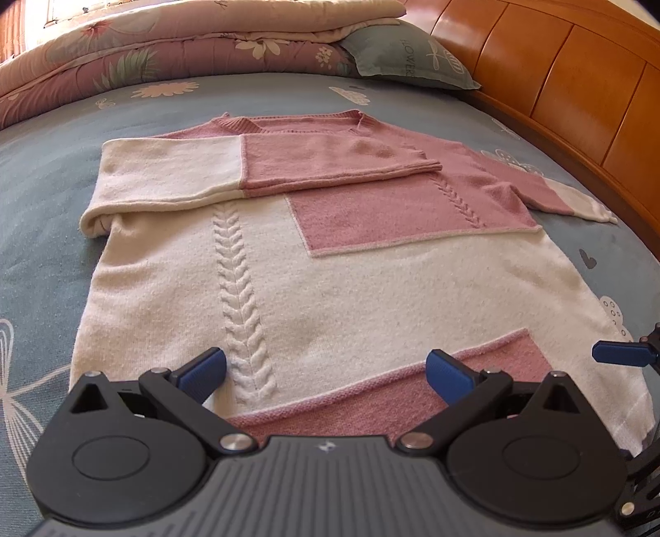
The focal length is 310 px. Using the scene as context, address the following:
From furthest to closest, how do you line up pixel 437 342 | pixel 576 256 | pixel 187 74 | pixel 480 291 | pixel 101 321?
pixel 187 74 → pixel 576 256 → pixel 480 291 → pixel 437 342 → pixel 101 321

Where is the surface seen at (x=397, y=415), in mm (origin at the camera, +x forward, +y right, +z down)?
(137, 34, 66)

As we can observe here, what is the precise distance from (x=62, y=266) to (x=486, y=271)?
333 millimetres

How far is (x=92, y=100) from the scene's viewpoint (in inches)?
17.64

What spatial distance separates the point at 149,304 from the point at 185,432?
0.402ft

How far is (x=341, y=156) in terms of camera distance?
1.022 feet

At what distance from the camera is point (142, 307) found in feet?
0.510

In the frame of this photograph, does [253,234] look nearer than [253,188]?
Yes

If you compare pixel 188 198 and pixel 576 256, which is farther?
pixel 576 256

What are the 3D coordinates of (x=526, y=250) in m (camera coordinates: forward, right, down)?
(0.265, 0.203, -0.028)

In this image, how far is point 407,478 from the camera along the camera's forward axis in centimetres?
5.0

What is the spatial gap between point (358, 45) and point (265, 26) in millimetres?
264

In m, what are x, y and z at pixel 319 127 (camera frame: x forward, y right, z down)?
(0.377, -0.010, -0.203)

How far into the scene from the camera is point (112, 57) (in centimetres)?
45.5

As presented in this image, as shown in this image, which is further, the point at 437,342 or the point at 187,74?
the point at 187,74

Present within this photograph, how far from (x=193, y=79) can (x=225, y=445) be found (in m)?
0.770

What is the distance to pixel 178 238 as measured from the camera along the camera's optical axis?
20.3 cm

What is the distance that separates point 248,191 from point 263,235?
5.0cm

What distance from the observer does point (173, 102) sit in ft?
1.380

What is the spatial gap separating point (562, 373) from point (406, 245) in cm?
16.2

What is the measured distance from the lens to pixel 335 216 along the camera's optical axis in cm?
24.4

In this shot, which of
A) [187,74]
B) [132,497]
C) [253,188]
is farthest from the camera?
[187,74]

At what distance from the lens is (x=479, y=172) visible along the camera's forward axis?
362 mm
